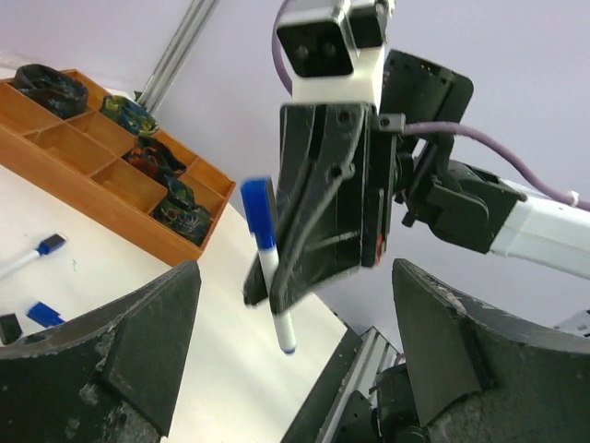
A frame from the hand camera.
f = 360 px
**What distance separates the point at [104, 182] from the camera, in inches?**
20.8 inches.

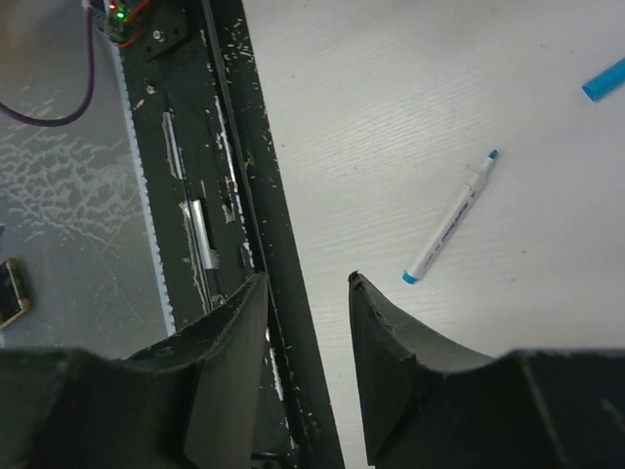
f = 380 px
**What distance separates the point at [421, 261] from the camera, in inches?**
11.0 inches.

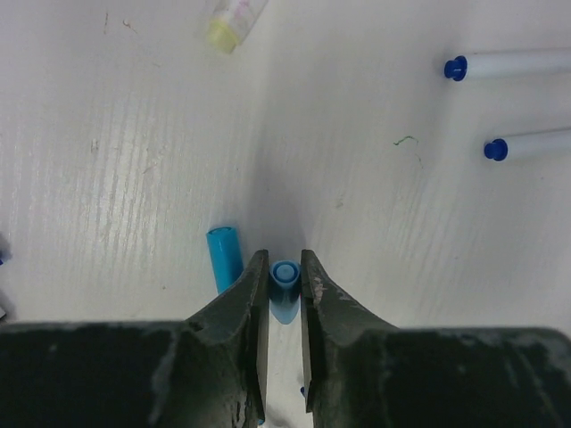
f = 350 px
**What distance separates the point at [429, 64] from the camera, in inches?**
5.6 inches.

